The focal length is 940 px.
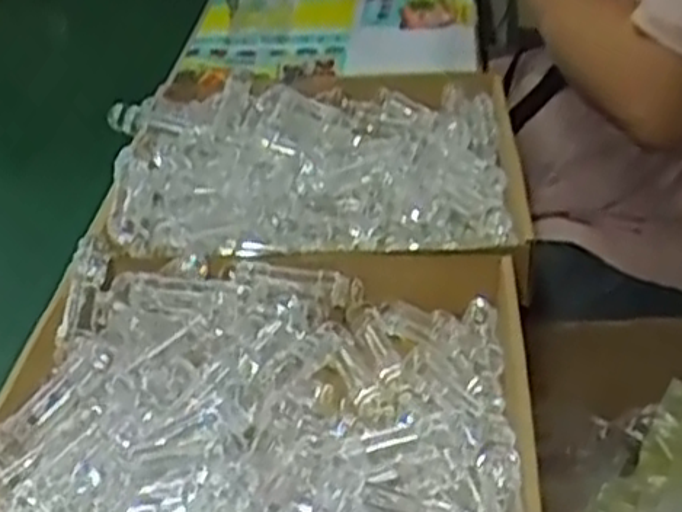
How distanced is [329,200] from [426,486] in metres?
0.31

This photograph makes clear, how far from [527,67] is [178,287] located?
0.65m

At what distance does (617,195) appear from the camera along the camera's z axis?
96.5 cm

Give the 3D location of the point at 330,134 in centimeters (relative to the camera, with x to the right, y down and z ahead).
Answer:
(-0.9, -10.8, 83.6)

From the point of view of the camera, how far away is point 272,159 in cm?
76.9

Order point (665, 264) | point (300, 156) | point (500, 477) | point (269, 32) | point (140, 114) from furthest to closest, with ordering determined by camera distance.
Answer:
point (269, 32) → point (665, 264) → point (140, 114) → point (300, 156) → point (500, 477)

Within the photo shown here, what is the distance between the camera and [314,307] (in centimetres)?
64.6

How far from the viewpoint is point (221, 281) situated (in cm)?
62.7

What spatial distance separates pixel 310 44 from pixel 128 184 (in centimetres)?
42.3

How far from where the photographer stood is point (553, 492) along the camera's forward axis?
0.81m

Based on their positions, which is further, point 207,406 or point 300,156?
point 300,156

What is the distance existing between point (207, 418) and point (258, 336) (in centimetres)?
8.8

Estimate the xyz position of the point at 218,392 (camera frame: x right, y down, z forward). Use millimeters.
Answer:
(-70, 78, 541)

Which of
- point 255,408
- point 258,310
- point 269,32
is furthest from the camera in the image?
point 269,32

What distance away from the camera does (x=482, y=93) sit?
85.0 cm

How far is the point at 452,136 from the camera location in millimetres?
815

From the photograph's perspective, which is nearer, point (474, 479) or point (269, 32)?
point (474, 479)

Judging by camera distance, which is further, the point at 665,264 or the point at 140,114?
the point at 665,264

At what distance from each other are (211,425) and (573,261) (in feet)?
1.66

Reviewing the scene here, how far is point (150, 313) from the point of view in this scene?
0.64 m

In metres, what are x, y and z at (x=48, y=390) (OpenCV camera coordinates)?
(-0.172, 0.079, 0.562)

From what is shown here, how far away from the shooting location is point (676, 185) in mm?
817

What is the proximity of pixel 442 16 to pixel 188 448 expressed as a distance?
80.3 cm
